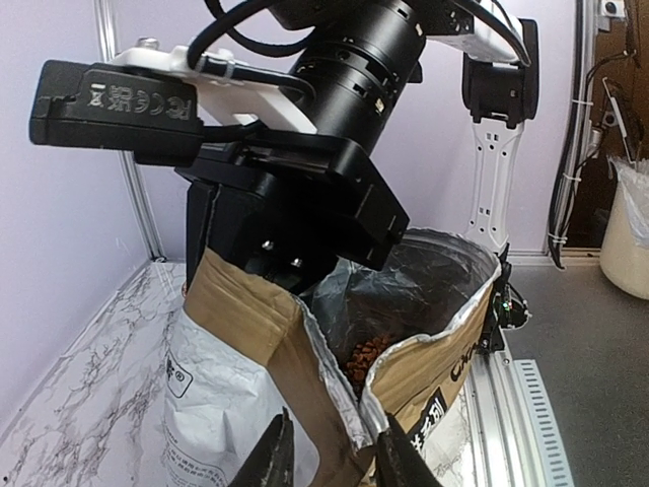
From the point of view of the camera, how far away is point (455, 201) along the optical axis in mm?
688

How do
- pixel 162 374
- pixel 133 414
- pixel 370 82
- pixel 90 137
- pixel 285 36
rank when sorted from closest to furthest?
pixel 90 137 → pixel 370 82 → pixel 133 414 → pixel 162 374 → pixel 285 36

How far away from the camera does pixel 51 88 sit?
0.060 metres

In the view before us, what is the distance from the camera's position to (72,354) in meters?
0.512

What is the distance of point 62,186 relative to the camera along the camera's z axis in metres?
0.544

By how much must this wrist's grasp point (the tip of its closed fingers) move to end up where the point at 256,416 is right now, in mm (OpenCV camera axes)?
(-32, 15, 35)

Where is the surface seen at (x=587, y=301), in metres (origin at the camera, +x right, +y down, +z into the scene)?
(0.518, 0.103, 0.552)

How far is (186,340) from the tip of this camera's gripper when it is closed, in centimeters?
7.1

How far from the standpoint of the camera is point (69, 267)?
56.9cm

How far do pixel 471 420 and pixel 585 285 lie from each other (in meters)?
0.445

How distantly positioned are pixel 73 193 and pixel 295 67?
2.239ft

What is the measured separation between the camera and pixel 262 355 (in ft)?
0.427

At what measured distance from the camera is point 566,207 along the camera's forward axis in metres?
0.630

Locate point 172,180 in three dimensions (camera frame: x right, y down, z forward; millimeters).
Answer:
(-382, -170, 756)

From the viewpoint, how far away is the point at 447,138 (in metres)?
0.625

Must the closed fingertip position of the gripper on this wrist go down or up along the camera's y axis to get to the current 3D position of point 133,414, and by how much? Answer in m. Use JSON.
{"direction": "down", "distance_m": 0.191}

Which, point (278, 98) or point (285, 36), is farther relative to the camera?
point (285, 36)

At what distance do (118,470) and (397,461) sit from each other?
1.533ft

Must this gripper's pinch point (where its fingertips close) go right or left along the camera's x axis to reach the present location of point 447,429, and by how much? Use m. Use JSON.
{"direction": "right", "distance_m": 0.148}

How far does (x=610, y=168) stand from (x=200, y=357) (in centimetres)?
78.8

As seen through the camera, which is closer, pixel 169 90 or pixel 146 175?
pixel 169 90

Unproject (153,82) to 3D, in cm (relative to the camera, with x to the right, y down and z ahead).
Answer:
(-4.9, -4.6, 7.8)

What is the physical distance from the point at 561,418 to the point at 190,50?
0.534 m

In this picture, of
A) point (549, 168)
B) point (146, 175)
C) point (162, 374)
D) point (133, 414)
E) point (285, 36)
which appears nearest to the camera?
point (133, 414)

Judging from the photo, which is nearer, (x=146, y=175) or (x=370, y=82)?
(x=370, y=82)

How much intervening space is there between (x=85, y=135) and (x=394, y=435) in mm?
110

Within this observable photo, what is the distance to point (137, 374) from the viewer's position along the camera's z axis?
0.481 metres
